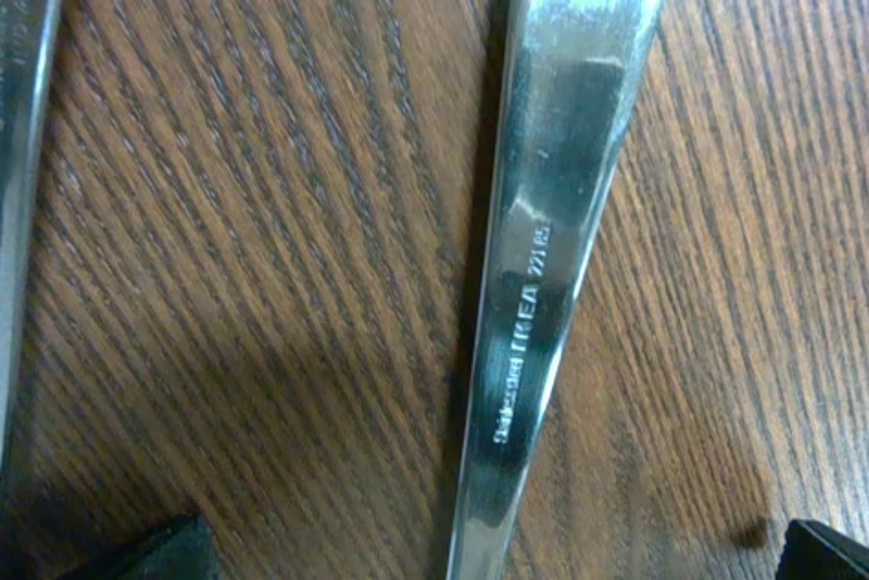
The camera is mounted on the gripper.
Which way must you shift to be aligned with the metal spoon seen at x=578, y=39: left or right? right
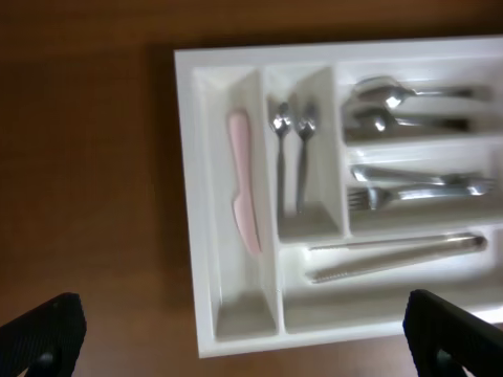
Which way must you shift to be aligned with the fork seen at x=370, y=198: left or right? right
